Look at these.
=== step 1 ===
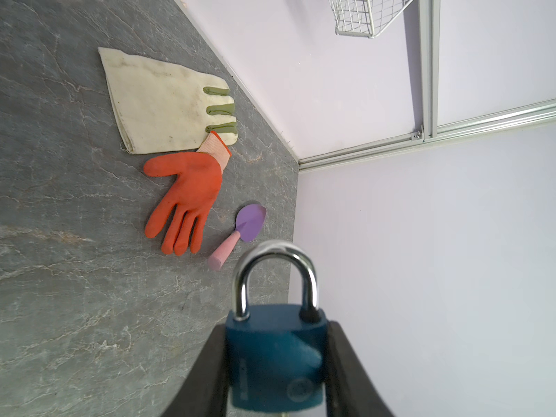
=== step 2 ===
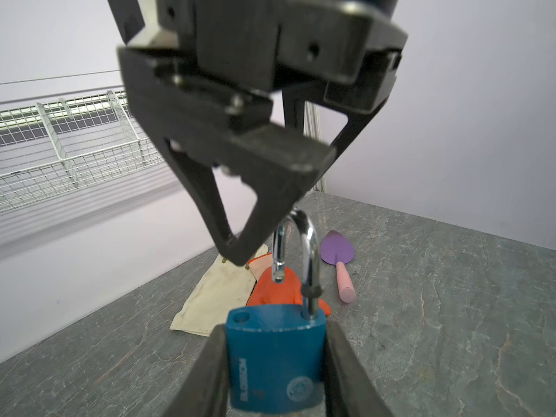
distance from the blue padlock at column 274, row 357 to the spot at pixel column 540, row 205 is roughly 61.7 cm
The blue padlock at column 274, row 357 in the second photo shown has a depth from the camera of 7.9 cm.
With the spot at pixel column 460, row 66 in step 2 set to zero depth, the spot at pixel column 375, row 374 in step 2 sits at -17.3 cm.
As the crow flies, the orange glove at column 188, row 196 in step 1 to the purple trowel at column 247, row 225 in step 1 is 17.3 cm.
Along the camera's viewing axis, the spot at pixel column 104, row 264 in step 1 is 27.7 cm out.
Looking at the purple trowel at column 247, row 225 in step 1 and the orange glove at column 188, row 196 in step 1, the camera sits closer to the orange glove.
